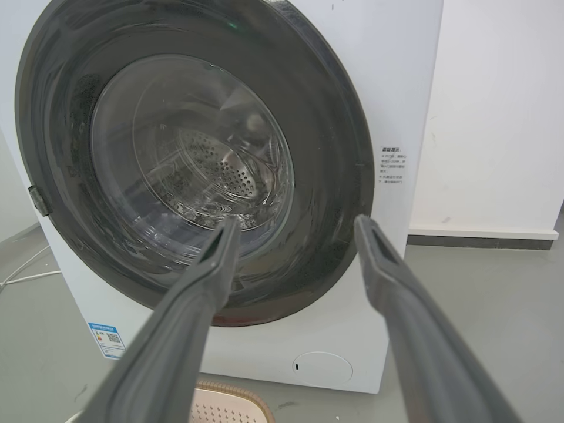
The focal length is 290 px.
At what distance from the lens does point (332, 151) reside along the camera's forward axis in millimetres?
320

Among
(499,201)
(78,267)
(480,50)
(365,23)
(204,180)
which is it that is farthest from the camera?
(499,201)

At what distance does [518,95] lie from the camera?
2.524ft

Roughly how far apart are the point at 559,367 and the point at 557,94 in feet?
2.293

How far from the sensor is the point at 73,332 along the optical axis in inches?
31.86

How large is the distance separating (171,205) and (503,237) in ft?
3.501

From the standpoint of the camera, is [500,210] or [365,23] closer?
[365,23]

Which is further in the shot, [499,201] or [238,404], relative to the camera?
[499,201]

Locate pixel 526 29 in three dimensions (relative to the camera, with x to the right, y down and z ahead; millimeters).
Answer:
(626, -468, 695)

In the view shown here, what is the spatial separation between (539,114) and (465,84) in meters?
0.230

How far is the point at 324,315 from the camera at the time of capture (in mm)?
489

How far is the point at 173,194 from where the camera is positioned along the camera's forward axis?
1.591 ft

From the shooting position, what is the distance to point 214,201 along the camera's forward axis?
18.83 inches

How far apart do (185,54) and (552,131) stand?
1003mm

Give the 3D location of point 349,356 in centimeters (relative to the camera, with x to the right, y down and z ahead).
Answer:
(12.3, 26.5, 52.6)

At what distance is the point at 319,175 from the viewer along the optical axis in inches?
13.56

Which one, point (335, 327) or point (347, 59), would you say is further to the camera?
point (335, 327)

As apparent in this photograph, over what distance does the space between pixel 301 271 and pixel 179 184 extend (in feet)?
0.788

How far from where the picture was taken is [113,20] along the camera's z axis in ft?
1.052

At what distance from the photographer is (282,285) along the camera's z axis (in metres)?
0.428

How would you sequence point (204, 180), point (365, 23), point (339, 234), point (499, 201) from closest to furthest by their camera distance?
point (365, 23), point (339, 234), point (204, 180), point (499, 201)

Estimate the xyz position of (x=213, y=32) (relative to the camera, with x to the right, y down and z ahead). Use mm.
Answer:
(-72, -188, 303)

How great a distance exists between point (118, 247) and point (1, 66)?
302 millimetres
